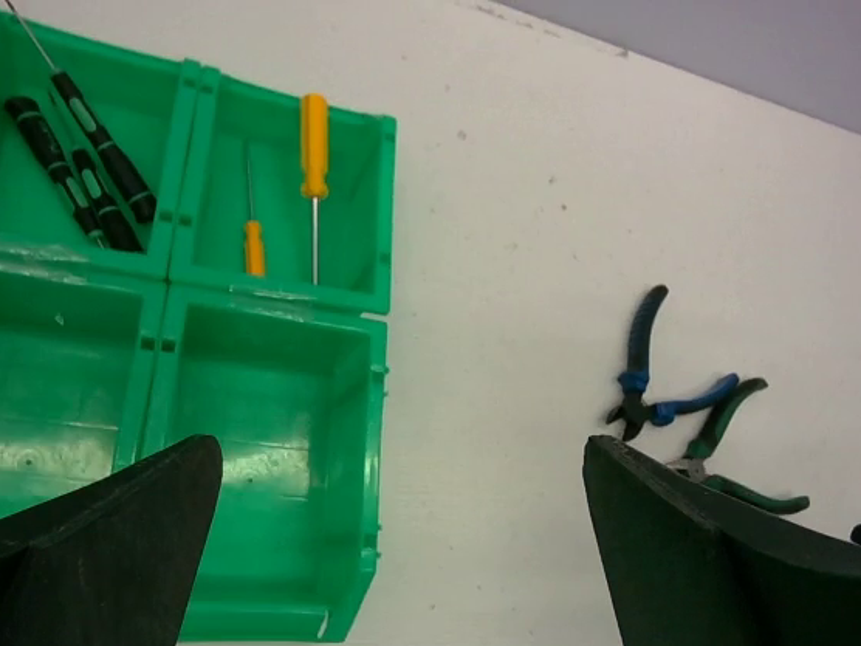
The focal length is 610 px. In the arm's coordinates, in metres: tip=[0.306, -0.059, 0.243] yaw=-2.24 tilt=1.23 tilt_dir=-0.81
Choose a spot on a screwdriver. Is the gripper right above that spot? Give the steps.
Screwdriver: pixel (126, 177)
Spot straight below the gripper: (265, 523)
Error right in the image ~ -0.104 m
Error up in the image ~ 0.201 m
Image right, in the arm's axes = (cos(yaw), sin(yaw)) = (cos(-2.24), sin(-2.24)) = (-0.620, -0.784)
Image up, in the arm's axes = (-sin(yaw), cos(yaw)) = (0.784, -0.620)
Move = error right * image right + error up * image up = -0.104 * (-0.620, -0.784) + 0.201 * (0.784, -0.620) = (0.222, -0.043) m
Target = tip + move = (0.306, -0.059) + (0.222, -0.043) = (0.528, -0.102) m
Length of the move = sqrt(0.222**2 + (-0.043)**2) = 0.226 m
Lined up (within 0.02 m)? 0.226 >= 0.02, so no
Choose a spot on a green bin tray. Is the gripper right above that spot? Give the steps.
Green bin tray: pixel (273, 378)
Spot straight below the gripper: (265, 523)
Error right in the image ~ -0.003 m
Error up in the image ~ 0.091 m
Image right, in the arm's axes = (cos(yaw), sin(yaw)) = (cos(-2.24), sin(-2.24)) = (-0.620, -0.784)
Image up, in the arm's axes = (-sin(yaw), cos(yaw)) = (0.784, -0.620)
Move = error right * image right + error up * image up = -0.003 * (-0.620, -0.784) + 0.091 * (0.784, -0.620) = (0.073, -0.054) m
Target = tip + move = (0.306, -0.059) + (0.073, -0.054) = (0.379, -0.113) m
Length of the move = sqrt(0.073**2 + (-0.054)**2) = 0.091 m
Lined up (within 0.02 m)? 0.091 >= 0.02, so no
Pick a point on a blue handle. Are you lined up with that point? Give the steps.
Blue handle: pixel (665, 411)
Spot straight below the gripper: (265, 523)
Error right in the image ~ 0.301 m
Error up in the image ~ 0.094 m
Image right, in the arm's axes = (cos(yaw), sin(yaw)) = (cos(-2.24), sin(-2.24)) = (-0.620, -0.784)
Image up, in the arm's axes = (-sin(yaw), cos(yaw)) = (0.784, -0.620)
Move = error right * image right + error up * image up = 0.301 * (-0.620, -0.784) + 0.094 * (0.784, -0.620) = (-0.113, -0.294) m
Target = tip + move = (0.306, -0.059) + (-0.113, -0.294) = (0.193, -0.353) m
Length of the move = sqrt((-0.113)**2 + (-0.294)**2) = 0.315 m
Lined up (within 0.02 m)? 0.315 >= 0.02, so no
